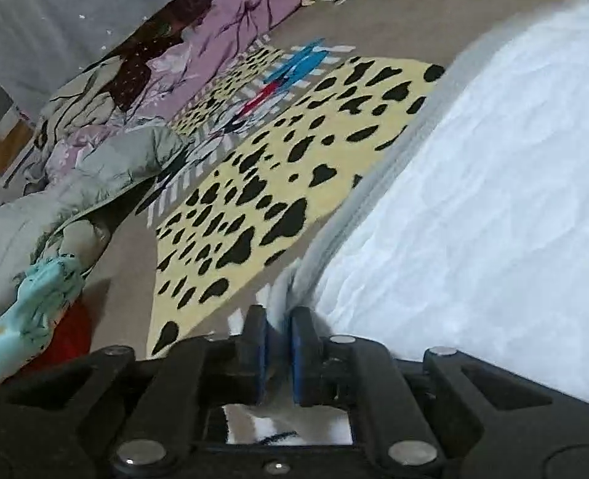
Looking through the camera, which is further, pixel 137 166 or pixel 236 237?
pixel 137 166

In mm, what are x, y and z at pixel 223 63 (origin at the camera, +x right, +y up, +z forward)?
(-181, 448, 1098)

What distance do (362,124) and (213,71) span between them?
33.65 inches

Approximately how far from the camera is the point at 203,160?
1.892 feet

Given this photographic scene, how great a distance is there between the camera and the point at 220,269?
32.6cm

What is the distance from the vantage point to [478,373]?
0.087 meters

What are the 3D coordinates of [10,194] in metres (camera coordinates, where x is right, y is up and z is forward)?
(-1.106, 0.163, 1.540)

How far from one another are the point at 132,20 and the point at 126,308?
1.298m

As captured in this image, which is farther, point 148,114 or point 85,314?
point 148,114

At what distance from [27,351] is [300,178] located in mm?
274

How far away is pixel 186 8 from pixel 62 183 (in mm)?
1038

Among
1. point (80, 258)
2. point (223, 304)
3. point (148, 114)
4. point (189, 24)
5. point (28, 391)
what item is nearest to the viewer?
point (28, 391)

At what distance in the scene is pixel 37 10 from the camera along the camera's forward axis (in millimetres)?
1237

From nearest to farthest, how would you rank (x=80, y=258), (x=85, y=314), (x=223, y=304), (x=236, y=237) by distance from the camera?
1. (x=223, y=304)
2. (x=236, y=237)
3. (x=85, y=314)
4. (x=80, y=258)

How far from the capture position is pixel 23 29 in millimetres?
1254

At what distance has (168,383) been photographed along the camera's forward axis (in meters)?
0.081

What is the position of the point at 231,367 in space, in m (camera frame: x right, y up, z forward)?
(-0.014, -0.029, 0.101)

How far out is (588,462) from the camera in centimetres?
5.2

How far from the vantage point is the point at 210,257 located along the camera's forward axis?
1.168 ft

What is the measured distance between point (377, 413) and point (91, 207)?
658 mm

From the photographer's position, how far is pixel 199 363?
9.1cm

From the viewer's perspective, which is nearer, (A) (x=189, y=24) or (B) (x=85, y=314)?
(B) (x=85, y=314)

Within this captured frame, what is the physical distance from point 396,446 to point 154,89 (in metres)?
1.218
